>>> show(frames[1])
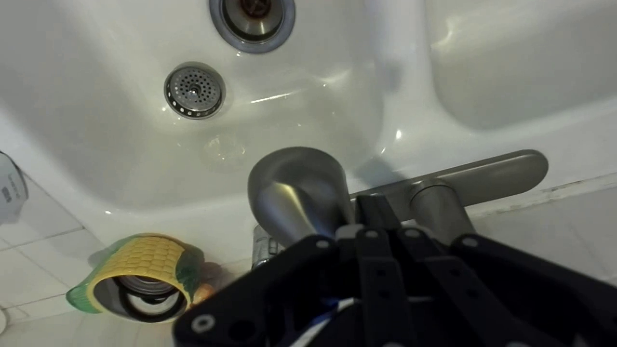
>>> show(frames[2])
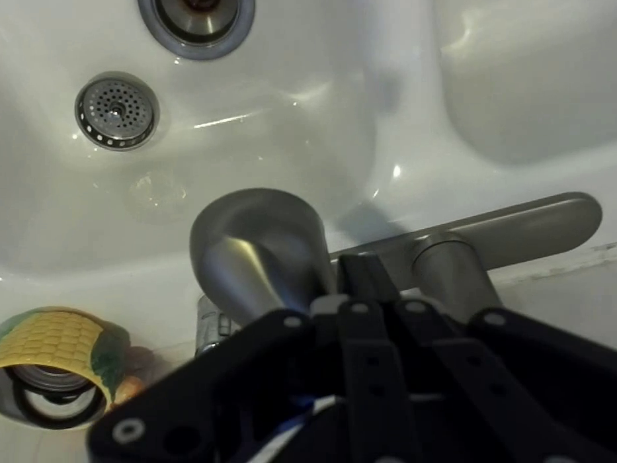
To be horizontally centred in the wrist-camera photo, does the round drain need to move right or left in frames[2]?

right

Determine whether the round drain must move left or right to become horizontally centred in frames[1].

right

